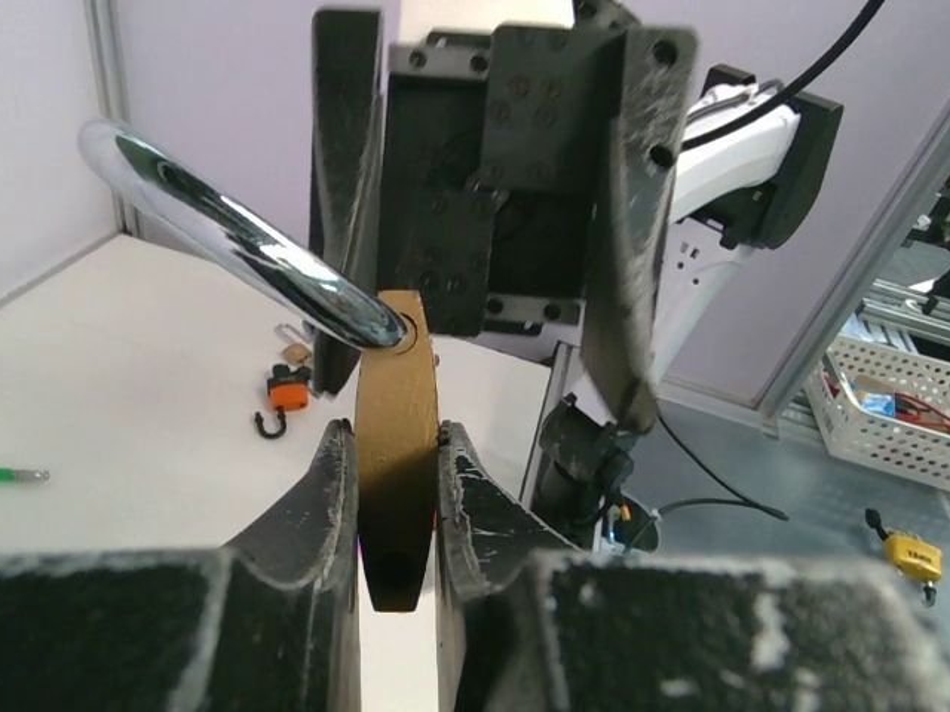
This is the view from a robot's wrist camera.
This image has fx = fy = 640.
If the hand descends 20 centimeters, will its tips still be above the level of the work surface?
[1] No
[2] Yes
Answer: 2
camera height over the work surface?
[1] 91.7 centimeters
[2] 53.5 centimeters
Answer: 2
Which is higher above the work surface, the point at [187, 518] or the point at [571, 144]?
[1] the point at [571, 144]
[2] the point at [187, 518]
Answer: 1
